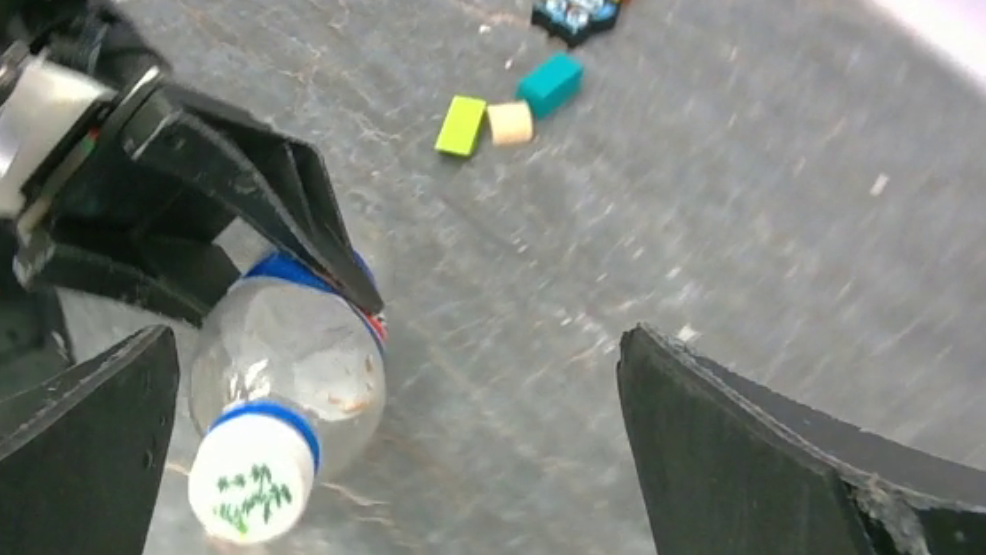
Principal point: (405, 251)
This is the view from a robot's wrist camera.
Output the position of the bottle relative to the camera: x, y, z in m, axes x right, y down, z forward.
(-0.035, 0.041, 0.224)
